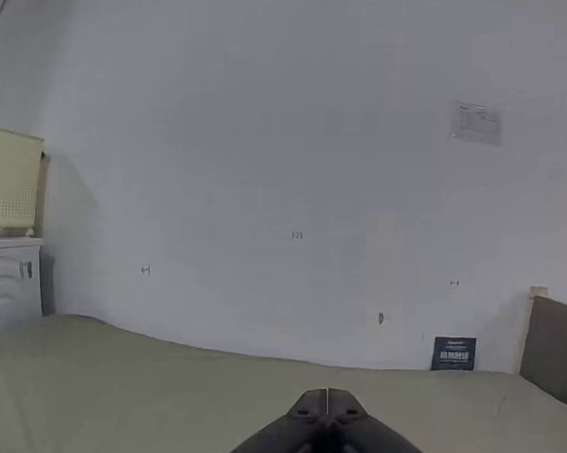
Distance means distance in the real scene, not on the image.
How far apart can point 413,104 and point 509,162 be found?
17.16 inches

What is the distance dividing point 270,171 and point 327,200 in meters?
0.240

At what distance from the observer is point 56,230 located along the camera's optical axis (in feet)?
4.634

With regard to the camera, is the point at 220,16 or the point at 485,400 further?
the point at 220,16

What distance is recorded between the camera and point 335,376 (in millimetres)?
963

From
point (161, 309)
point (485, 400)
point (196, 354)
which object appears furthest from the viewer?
point (161, 309)

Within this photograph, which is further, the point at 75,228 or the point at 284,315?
the point at 75,228

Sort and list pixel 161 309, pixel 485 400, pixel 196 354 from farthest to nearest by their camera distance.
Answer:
pixel 161 309 > pixel 196 354 > pixel 485 400

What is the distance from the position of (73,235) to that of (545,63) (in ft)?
7.573

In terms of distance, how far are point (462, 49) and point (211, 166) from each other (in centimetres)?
112.8

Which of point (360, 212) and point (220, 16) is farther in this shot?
point (220, 16)

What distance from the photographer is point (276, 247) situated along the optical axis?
3.865 ft

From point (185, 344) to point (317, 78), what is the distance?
1183 millimetres

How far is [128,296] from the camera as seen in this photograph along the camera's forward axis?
51.13 inches

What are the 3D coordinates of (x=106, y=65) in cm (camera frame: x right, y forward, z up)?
(-94.1, 140.7, 84.0)

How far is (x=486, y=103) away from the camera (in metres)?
1.038

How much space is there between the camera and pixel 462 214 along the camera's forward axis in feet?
3.435

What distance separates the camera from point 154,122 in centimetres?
131.5

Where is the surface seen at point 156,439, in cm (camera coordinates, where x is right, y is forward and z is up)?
(-28.7, 55.4, -43.7)

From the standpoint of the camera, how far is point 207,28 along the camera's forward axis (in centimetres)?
129.6

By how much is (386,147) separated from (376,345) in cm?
73.3

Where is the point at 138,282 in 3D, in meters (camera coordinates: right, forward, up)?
(-0.629, 1.291, -0.226)

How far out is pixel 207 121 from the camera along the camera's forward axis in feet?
4.138
